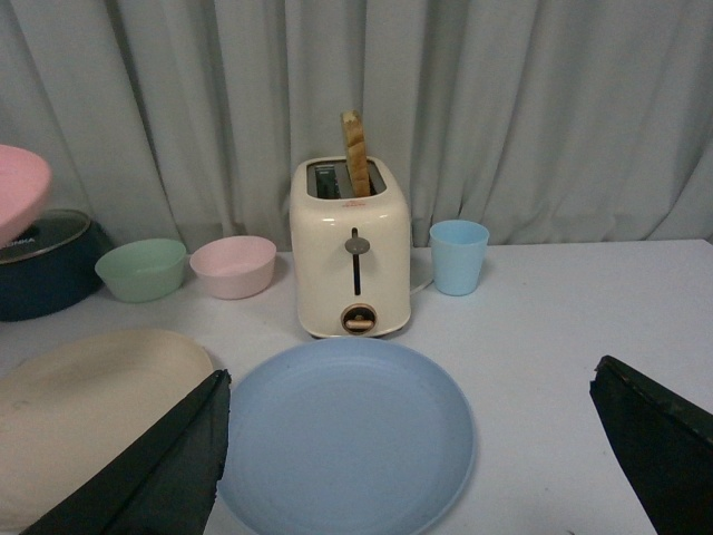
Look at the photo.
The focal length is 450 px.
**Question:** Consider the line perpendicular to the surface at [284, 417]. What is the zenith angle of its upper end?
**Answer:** Roughly 3 degrees.

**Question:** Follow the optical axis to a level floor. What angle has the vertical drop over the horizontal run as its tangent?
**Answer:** Roughly 29 degrees.

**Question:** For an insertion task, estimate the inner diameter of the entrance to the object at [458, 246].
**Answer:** Roughly 0.074m.

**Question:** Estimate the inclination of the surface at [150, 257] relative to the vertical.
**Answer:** Roughly 33 degrees.

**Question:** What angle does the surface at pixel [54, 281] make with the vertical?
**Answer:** Roughly 4 degrees.

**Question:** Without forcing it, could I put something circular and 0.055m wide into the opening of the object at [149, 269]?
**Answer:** Yep.

